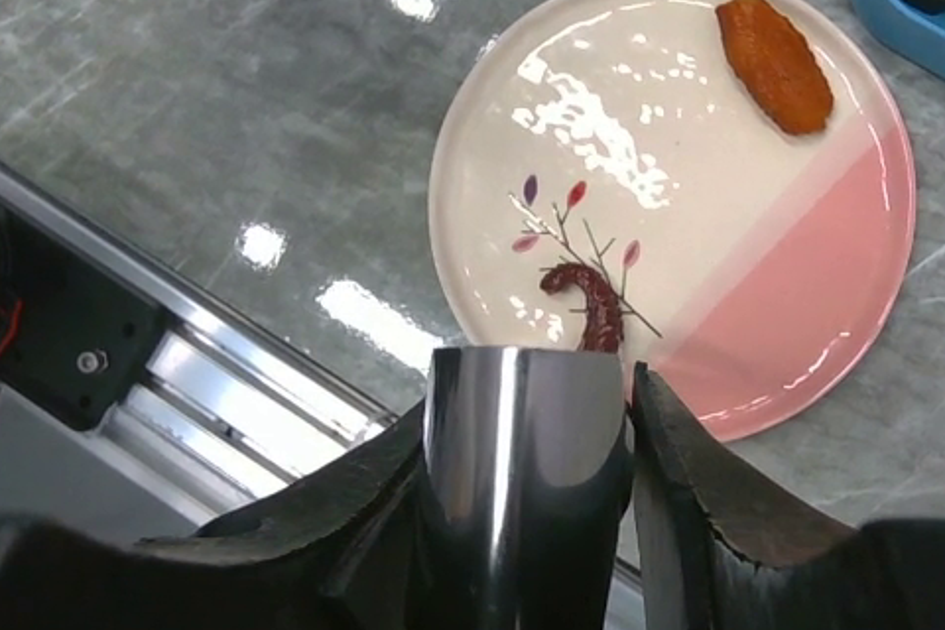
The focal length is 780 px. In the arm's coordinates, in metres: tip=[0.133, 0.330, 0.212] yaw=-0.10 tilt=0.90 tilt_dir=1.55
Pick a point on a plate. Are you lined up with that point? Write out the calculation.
Plate: at (605, 140)
Where the gripper would land if it went straight down: (555, 389)
Offset right in the image: about -0.006 m, after correcting for the viewing angle (in raw pixels, the point is right of the landing spot)
Offset up in the image: about 0.090 m
Image right, in the arm's axes = (cos(yaw), sin(yaw)) = (cos(-0.10), sin(-0.10)) = (0.995, -0.100)
Image up, in the arm's axes = (-sin(yaw), cos(yaw)) = (0.100, 0.995)
Move = offset right * image right + offset up * image up = -0.006 * (0.995, -0.100) + 0.090 * (0.100, 0.995) = (0.003, 0.090) m
Goal = tip + move = (0.133, 0.330) + (0.003, 0.090) = (0.136, 0.420) m
Length of the move = sqrt(0.003^2 + 0.090^2) = 0.090 m
Lined up (within 0.02 m)? 0.090 >= 0.02, so no
